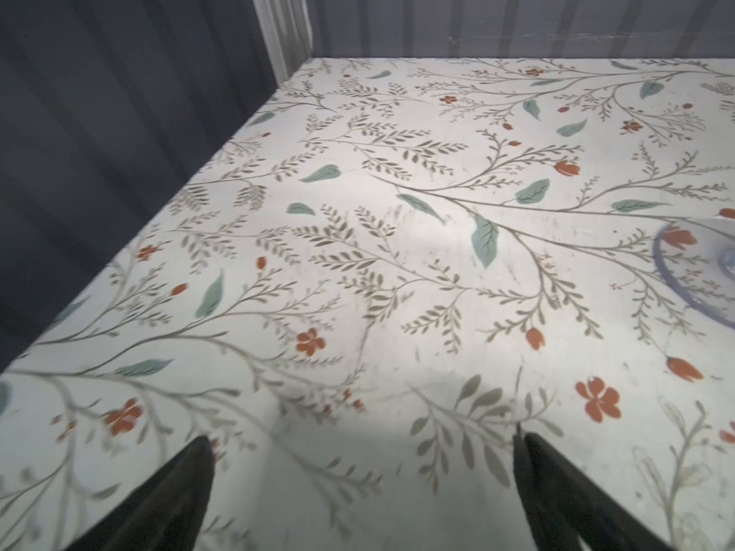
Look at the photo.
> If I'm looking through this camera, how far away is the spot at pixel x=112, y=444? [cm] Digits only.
13.6
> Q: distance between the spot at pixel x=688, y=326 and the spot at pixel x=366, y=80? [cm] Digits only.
32.5
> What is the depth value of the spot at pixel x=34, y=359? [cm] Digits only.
16.7
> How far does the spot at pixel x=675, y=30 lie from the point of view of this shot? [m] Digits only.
0.308
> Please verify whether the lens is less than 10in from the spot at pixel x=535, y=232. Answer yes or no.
Yes
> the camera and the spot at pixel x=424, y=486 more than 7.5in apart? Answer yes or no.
No
